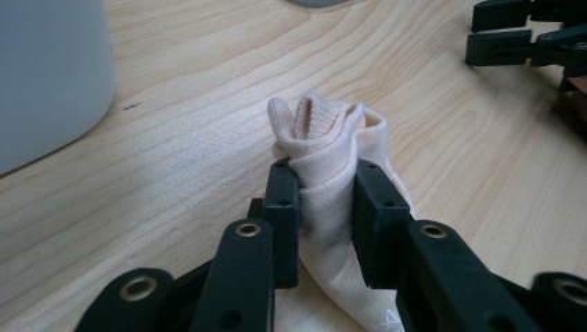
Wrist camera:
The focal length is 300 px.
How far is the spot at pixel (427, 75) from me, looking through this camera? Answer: about 0.214 metres
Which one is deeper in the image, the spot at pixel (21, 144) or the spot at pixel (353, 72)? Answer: the spot at pixel (353, 72)
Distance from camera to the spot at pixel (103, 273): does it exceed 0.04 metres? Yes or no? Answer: yes
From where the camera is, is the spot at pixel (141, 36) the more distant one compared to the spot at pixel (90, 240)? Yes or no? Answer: yes
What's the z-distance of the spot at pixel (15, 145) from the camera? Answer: about 0.094 metres
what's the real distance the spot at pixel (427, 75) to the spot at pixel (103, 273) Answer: about 0.221 metres
